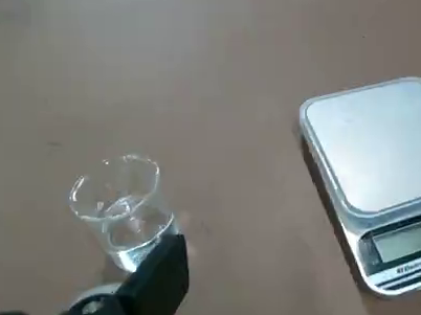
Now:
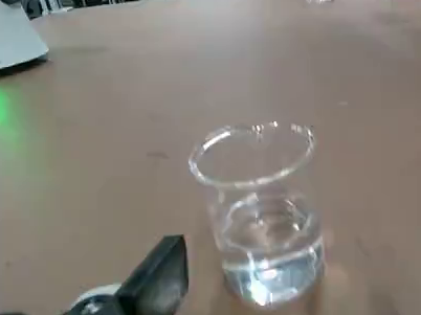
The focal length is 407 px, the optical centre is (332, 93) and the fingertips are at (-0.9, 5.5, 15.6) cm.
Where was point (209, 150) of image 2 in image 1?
[82, 186]
